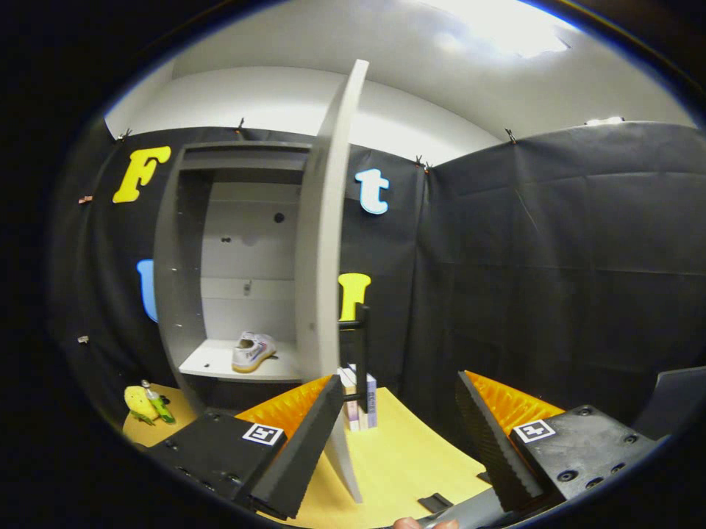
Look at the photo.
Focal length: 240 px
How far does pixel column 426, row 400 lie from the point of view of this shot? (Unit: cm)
100.0 centimetres.
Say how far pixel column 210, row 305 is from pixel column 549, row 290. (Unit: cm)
109.7 centimetres.
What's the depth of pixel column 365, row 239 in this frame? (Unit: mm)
1077 millimetres.
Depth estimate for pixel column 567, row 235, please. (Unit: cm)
52.1 centimetres.
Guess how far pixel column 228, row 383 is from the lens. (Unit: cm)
65.5 centimetres.
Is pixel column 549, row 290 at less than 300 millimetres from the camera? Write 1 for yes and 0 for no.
0
